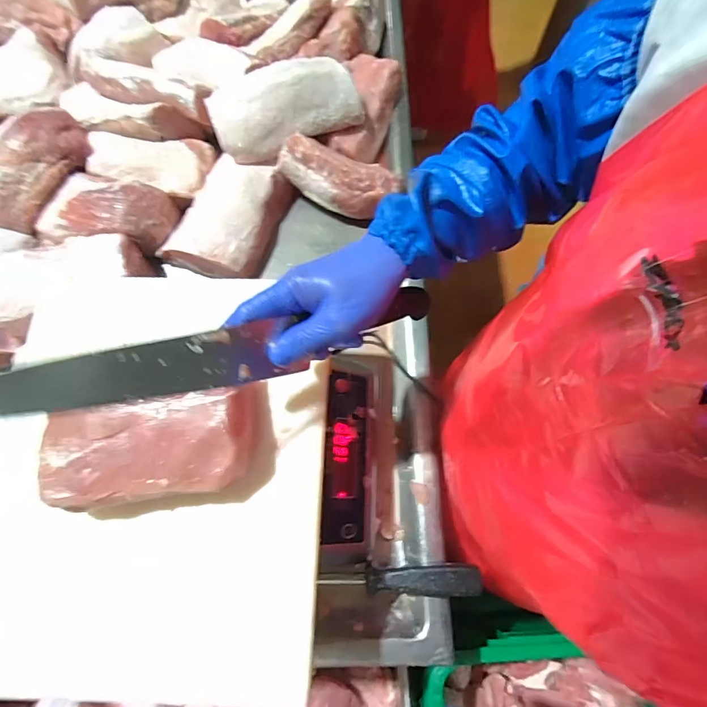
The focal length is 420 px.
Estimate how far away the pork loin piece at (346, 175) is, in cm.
60.9
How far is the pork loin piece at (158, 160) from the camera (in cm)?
61.7
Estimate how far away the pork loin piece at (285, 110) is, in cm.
60.9
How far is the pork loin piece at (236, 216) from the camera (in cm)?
61.1
